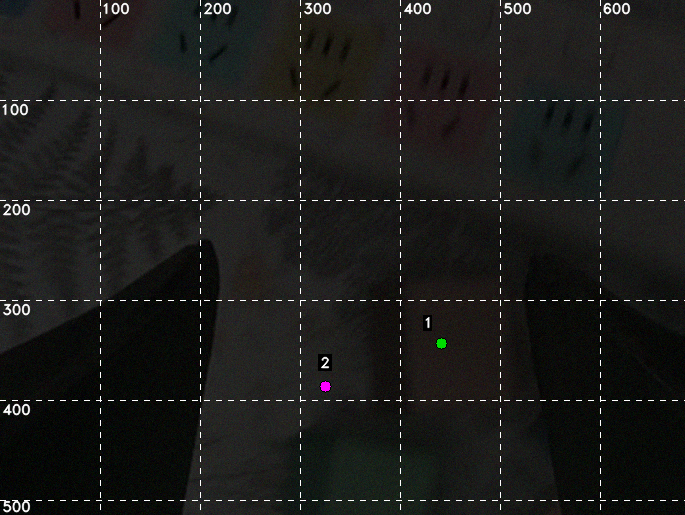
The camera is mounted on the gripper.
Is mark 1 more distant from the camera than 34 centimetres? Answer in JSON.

{"estimate": false}

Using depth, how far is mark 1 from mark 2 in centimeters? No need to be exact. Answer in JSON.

{"estimate_cm": 5}

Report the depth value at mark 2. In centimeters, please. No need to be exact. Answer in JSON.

{"estimate_cm": 28}

